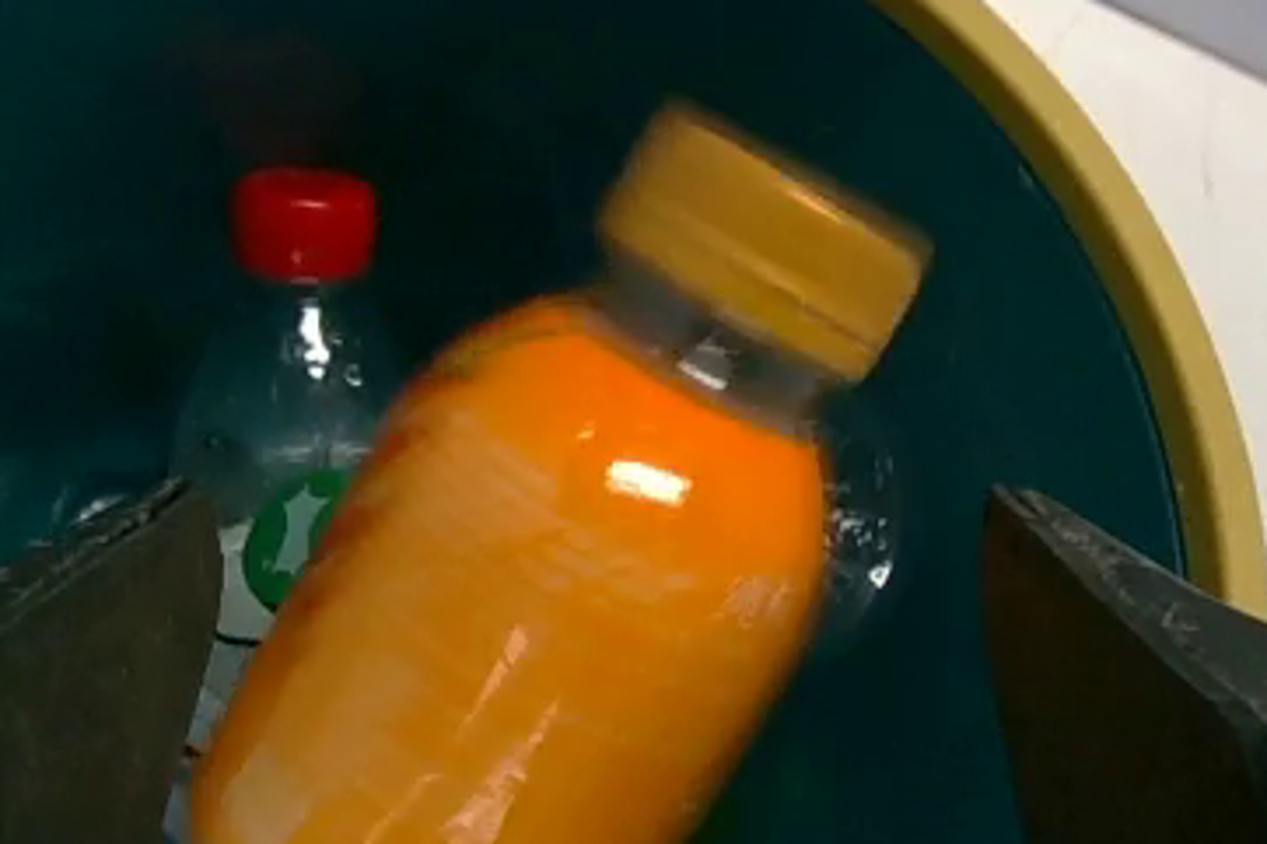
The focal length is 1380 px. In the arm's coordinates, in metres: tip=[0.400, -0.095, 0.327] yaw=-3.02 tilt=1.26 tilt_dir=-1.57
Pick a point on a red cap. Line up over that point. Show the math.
Red cap: pixel (299, 229)
Spot straight below the gripper: (289, 742)
Offset right in the image ≈ -0.024 m
Offset up in the image ≈ 0.095 m
Image right, in the arm's axes = (cos(yaw), sin(yaw)) = (cos(-3.02), sin(-3.02)) = (-0.993, -0.121)
Image up, in the arm's axes = (-sin(yaw), cos(yaw)) = (0.121, -0.993)
Move = offset right × image right + offset up × image up = -0.024 × (-0.993, -0.121) + 0.095 × (0.121, -0.993) = (0.035, -0.091) m
New position = tip + move = (0.400, -0.095) + (0.035, -0.091) = (0.435, -0.186) m
Length of the move = √(0.035² + (-0.091)²) = 0.097 m
Lined up to begin with (within 0.02 m)? 0.097 ≥ 0.02, so no
